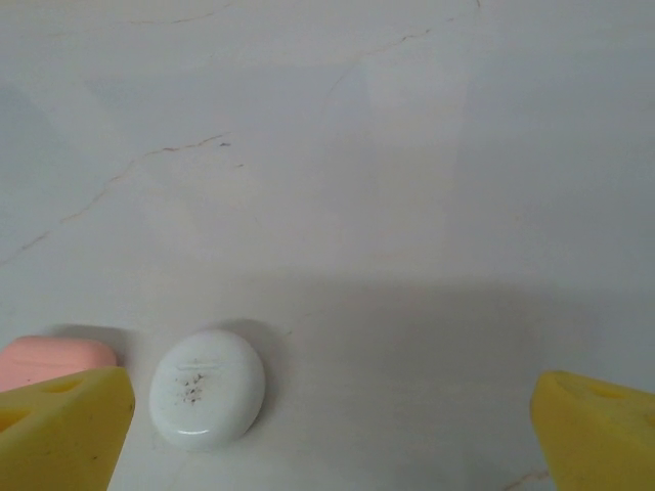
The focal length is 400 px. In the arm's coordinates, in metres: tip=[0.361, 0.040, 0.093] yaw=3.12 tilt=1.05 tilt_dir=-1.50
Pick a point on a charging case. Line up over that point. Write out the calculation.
Charging case: at (51, 358)
Spot straight below the gripper: (361, 437)
Error right in the picture ≈ -0.138 m
Error up in the picture ≈ 0.032 m
Picture right, in the arm's axes = (cos(yaw), sin(yaw)) = (cos(3.12), sin(3.12)) = (-1.000, 0.022)
Picture up, in the arm's axes = (-sin(yaw), cos(yaw)) = (-0.022, -1.000)
Move = error right × picture right + error up × picture up = -0.138 × (-1.000, 0.022) + 0.032 × (-0.022, -1.000) = (0.137, -0.035) m
Target = tip + move = (0.361, 0.040) + (0.137, -0.035) = (0.498, 0.005) m
Length of the move = √(0.137² + (-0.035)²) = 0.141 m
Lined up before the move (within 0.02 m)? 0.141 ≥ 0.02, so no
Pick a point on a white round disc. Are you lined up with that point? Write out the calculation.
White round disc: at (208, 388)
Spot straight below the gripper: (361, 437)
Error right in the picture ≈ -0.058 m
Error up in the picture ≈ 0.016 m
Picture right, in the arm's axes = (cos(yaw), sin(yaw)) = (cos(3.12), sin(3.12)) = (-1.000, 0.022)
Picture up, in the arm's axes = (-sin(yaw), cos(yaw)) = (-0.022, -1.000)
Move = error right × picture right + error up × picture up = -0.058 × (-1.000, 0.022) + 0.016 × (-0.022, -1.000) = (0.058, -0.017) m
Target = tip + move = (0.361, 0.040) + (0.058, -0.017) = (0.419, 0.023) m
Length of the move = √(0.058² + (-0.017)²) = 0.060 m
Lined up (within 0.02 m)? 0.060 ≥ 0.02, so no
